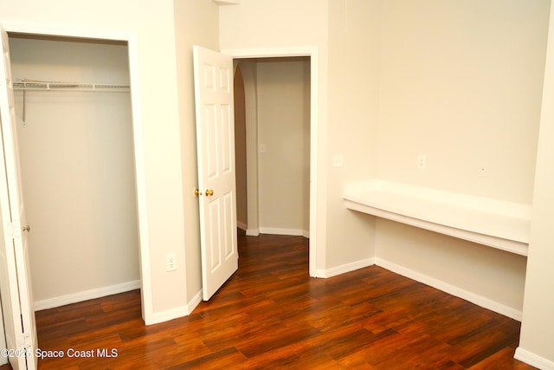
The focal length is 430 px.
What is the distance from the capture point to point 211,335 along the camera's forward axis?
10.1 ft

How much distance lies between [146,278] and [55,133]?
4.46 ft

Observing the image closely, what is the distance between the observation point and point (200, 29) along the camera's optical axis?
349cm

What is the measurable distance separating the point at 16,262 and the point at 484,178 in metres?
3.25

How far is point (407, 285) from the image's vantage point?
12.8 feet

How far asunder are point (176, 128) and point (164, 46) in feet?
1.91

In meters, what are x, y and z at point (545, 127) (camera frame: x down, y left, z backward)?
(-0.33, -1.57, -2.51)

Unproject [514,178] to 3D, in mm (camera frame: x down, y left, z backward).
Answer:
(-51, -1742, -3148)

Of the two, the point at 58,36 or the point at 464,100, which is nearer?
the point at 58,36

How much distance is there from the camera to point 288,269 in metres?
4.34

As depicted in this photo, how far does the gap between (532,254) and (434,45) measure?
1928 millimetres

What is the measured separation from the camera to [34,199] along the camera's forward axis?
3.36m

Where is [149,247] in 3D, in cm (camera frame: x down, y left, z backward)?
(46, 95, -319)

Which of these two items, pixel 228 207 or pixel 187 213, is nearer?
pixel 187 213

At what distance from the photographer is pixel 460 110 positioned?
349 cm

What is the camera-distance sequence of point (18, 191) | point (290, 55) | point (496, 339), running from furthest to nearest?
point (290, 55) → point (496, 339) → point (18, 191)

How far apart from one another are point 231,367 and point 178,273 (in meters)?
0.93

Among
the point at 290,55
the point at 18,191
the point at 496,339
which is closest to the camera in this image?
the point at 18,191

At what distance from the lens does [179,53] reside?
10.4 ft

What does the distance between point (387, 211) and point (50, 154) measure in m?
2.78

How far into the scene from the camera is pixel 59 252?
3518 mm

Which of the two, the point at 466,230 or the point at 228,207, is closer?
the point at 466,230

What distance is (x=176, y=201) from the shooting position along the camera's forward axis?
3242 mm
